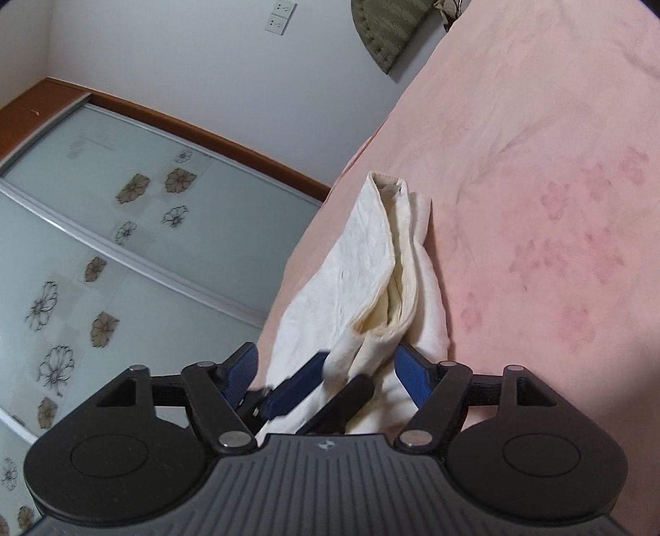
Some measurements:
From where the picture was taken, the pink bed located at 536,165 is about 125 millimeters away.
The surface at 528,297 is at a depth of 109 millimeters.
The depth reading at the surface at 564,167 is 107 millimeters.
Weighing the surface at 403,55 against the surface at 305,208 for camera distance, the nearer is the surface at 403,55.
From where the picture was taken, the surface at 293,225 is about 1510 millimeters away.
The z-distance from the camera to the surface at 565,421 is 51 millimeters.
